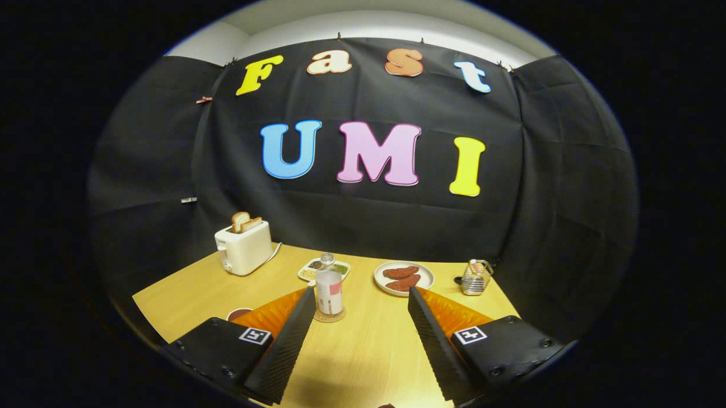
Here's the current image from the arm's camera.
Q: Say the depth of the spot at pixel (424, 152).
A: Approx. 77.3 centimetres.
Q: Need to know the nearer one: the spot at pixel (246, 285) or the spot at pixel (375, 207).
A: The spot at pixel (246, 285).
Q: which one is more distant the spot at pixel (346, 194) or the spot at pixel (451, 324)
A: The spot at pixel (346, 194).
Q: What distance separates the spot at pixel (268, 157) from the camera?
A: Approx. 82.5 centimetres.
Q: what is distance of the spot at pixel (423, 155) to the camera
A: Approx. 77.5 centimetres.
Q: What's the distance between the spot at pixel (346, 194) and the spot at pixel (246, 285)?
A: Approx. 57.1 centimetres.
Q: The spot at pixel (423, 155) is how far from the spot at pixel (424, 152)?
A: Approx. 1.6 centimetres.
